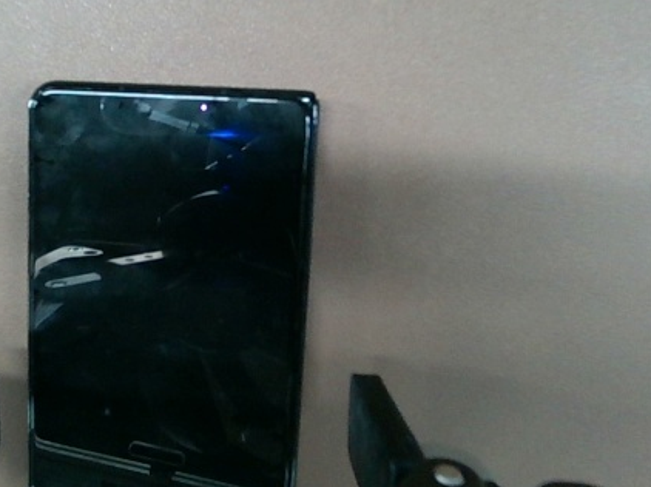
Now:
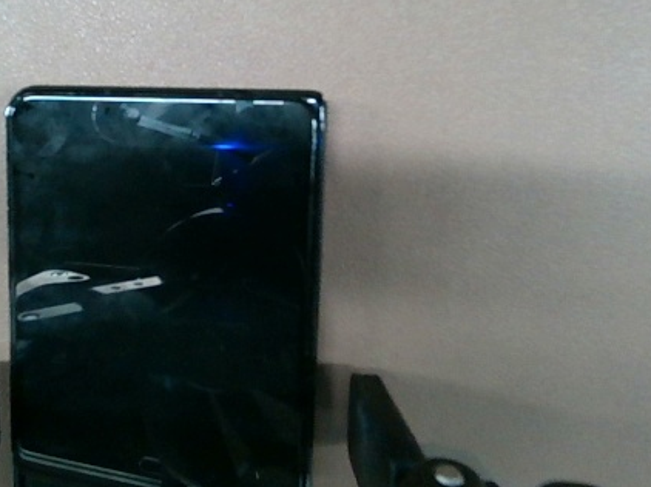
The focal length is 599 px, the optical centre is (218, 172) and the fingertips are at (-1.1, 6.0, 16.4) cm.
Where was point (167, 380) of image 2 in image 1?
[165, 348]
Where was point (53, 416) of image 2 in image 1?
[62, 389]
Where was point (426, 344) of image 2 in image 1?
[406, 323]
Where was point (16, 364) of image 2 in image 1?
[34, 332]
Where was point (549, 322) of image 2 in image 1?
[516, 304]
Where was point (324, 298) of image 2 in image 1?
[313, 279]
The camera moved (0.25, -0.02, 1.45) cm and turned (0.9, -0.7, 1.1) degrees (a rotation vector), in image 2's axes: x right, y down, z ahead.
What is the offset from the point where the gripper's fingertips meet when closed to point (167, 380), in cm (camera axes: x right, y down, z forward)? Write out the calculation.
In image 1: (165, 348)
Lens distortion: small
Without the rotation = (165, 348) rotated by (-0.9, 0.7, -1.1) degrees = (176, 359)
Parallax in y = 359 - 380 = -21 px
Pixels from centre = 359 - 172 = 187 px
Depth = (focal length · move down - pixels from centre · move ahead) / parallax = (599 · (-0.02) - 187 · 1.45) / (-21) = (-11.98 - 271.15) / (-21) = -283.13 / (-21) = 13.5 cm
Right of the camera = (x - centre x) · depth / focal length = (167 - 218) · 13.5 / 599 = -1.1 cm
Down from the camera = (y - centre y) · depth / focal length = (380 - 172) · 13.5 / 599 = 4.7 cm
From the fingertips = (right, down, depth) - fingertips = (-1.1, 4.7, 13.5) - (-1.1, 6.0, 16.4) = (0.0, -1.3, -2.9) cm
Between the fingers? maybe
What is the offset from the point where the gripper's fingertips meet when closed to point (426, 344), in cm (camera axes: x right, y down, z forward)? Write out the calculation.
In image 1: (406, 323)
Lens distortion: small, but the parallax is too slight for a reliable depth
Depth by eye ≈ 14.6 cm
Right of the camera = (x - centre x) · depth / focal length = (426 - 218) · 14.6 / 599 = 5.1 cm
Down from the camera = (y - centre y) · depth / focal length = (344 - 172) · 14.6 / 599 = 4.2 cm
From the fingertips = (right, down, depth) - fingertips = (5.1, 4.2, 14.6) - (-1.1, 6.0, 16.4) = (6.2, -1.8, -1.8) cm
Between the fingers? no
